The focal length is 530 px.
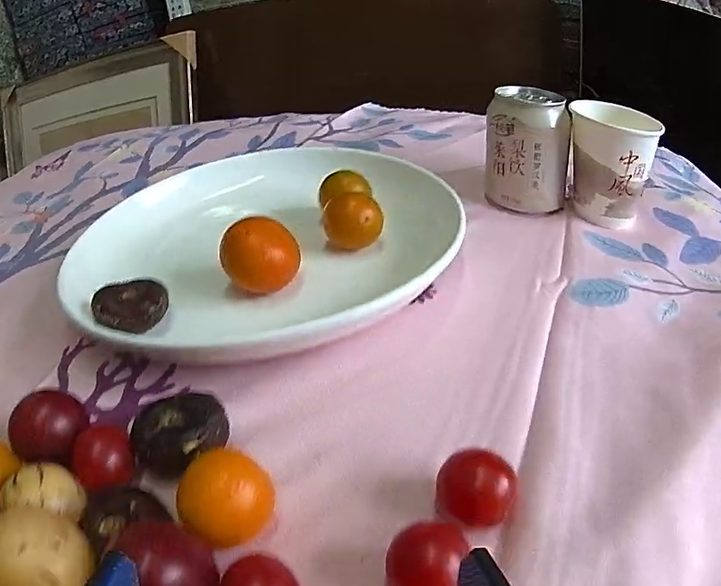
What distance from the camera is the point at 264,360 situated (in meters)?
0.264

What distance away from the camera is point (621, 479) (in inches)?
7.48

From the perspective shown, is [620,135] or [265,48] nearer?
[620,135]

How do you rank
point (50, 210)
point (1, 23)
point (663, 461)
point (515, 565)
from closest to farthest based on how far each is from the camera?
point (515, 565) < point (663, 461) < point (50, 210) < point (1, 23)

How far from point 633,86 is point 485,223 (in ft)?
2.579

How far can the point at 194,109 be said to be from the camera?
119.8 cm

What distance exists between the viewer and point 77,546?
13.7 cm

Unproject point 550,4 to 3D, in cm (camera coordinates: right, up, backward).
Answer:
(40.2, 62.5, -94.3)

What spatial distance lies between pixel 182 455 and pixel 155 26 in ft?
4.531

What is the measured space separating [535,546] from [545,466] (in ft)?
0.128

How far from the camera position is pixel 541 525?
177mm

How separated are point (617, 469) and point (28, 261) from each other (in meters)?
0.455

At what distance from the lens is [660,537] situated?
0.538ft

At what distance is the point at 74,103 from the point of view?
4.002 feet

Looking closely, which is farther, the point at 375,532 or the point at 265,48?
the point at 265,48

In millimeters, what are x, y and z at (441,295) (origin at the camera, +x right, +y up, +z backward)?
(46, 0, -304)

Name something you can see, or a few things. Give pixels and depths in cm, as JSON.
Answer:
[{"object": "paper cup", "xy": [613, 162], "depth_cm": 33.9}, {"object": "white plate", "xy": [169, 238], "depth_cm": 37.6}, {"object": "drink can", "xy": [526, 148], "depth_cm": 36.3}]

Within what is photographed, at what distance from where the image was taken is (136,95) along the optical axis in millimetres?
1185
